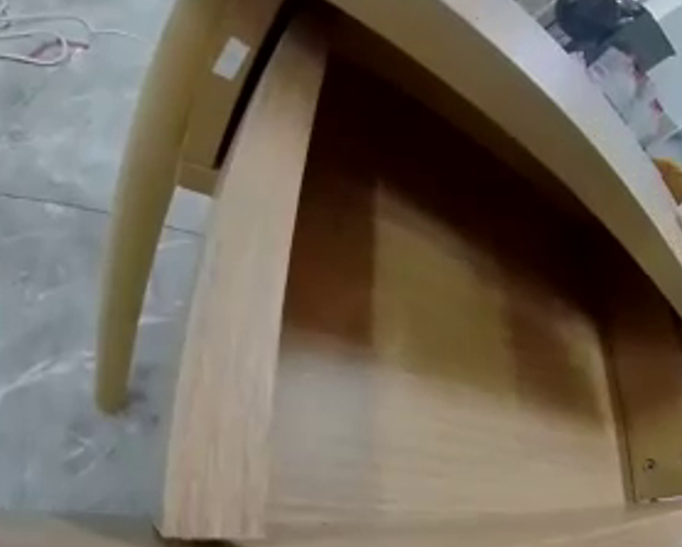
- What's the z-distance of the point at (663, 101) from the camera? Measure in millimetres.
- 2638 millimetres
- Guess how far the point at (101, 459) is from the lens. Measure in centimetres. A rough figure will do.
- 37 centimetres
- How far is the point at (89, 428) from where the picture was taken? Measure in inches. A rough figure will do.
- 15 inches
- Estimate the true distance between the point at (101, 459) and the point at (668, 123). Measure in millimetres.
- 3881 millimetres
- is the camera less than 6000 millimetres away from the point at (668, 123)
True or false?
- true
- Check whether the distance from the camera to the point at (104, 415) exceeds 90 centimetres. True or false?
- false
